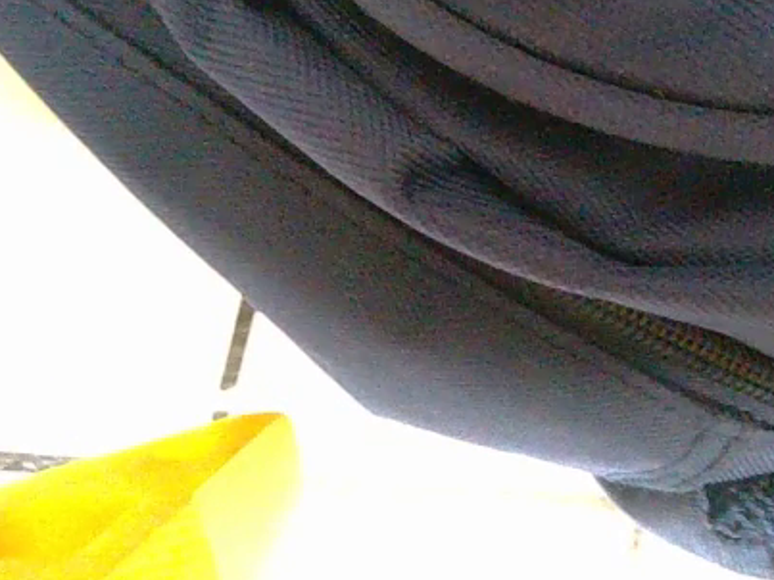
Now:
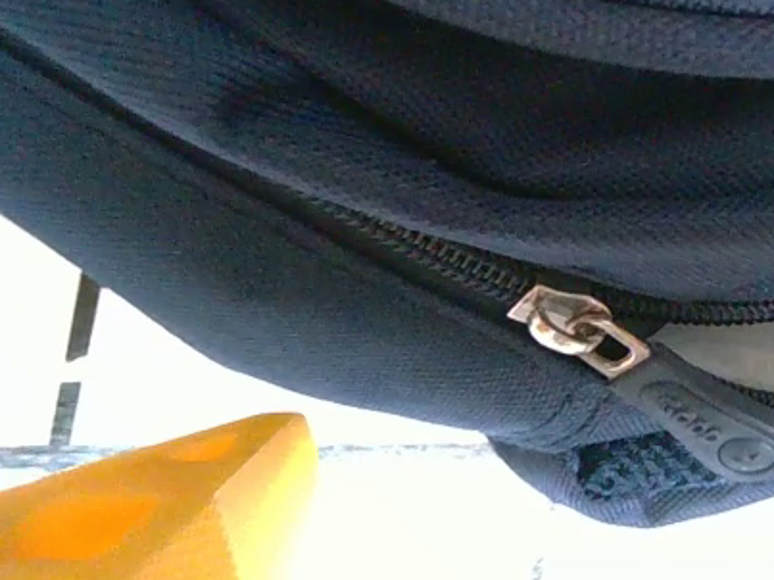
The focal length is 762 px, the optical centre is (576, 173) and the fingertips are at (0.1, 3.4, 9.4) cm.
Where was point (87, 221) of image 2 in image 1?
[276, 266]
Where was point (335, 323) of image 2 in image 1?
[484, 366]
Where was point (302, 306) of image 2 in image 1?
[455, 348]
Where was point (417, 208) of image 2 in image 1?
[553, 268]
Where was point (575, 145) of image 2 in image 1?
[682, 220]
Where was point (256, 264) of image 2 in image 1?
[417, 307]
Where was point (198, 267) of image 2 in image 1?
[365, 309]
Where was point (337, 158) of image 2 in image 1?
[488, 225]
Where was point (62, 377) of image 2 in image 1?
[216, 406]
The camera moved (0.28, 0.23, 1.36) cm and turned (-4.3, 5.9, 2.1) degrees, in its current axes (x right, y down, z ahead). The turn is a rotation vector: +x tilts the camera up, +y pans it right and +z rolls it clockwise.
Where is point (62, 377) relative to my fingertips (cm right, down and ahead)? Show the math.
Same point in image 1: (216, 406)
Lens distortion: small
Without the rotation = (216, 406) rotated by (4.3, -5.9, -2.1) degrees = (132, 371)
Disparity in x = 132 - 62 = 70 px
Pixels from centre = 132 - 576 = -444 px
Depth = (focal length × move right - pixels from centre × move ahead) / disparity = (762 × 0.28 - (-444) × 1.36) / 70 = (213.36 - (-603.84)) / 70 = 817.2 / 70 = 11.7 cm
Right of the camera = (x - centre x) × depth / focal length = (62 - 576) × 11.7 / 762 = -7.9 cm
Down from the camera = (y - centre y) × depth / focal length = (377 - 173) × 11.7 / 762 = 3.1 cm
From the fingertips = (right, down, depth) - fingertips = (-7.9, 3.1, 11.7) - (0.1, 3.4, 9.4) = (-8.0, -0.3, 2.3) cm
Would the fingertips close on that exact spot? no
